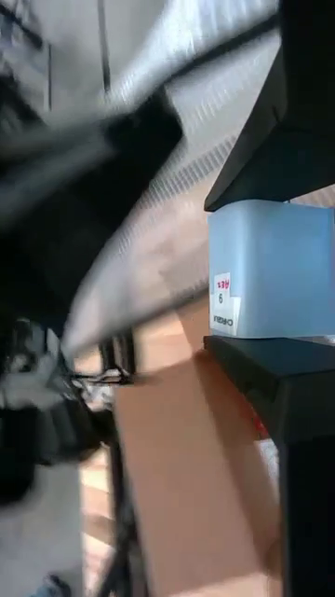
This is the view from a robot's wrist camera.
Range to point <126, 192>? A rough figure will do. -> That's 98 millimeters.
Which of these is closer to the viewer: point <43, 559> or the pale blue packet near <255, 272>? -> It looks like the pale blue packet near <255, 272> is nearer.
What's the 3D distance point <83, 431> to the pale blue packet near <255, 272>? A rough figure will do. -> ~412 millimeters
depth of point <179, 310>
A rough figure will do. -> About 478 millimeters.
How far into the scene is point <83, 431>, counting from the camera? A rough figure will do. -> The camera is 424 millimeters from point <83, 431>.
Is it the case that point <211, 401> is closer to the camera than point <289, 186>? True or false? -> False.
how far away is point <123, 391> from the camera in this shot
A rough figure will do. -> 353 millimeters or so.
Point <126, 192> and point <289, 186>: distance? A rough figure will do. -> I'd say 49 millimeters.
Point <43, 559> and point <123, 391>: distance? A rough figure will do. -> Looks like 2567 millimeters.
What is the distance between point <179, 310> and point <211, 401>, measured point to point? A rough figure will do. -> My estimate is 181 millimeters.
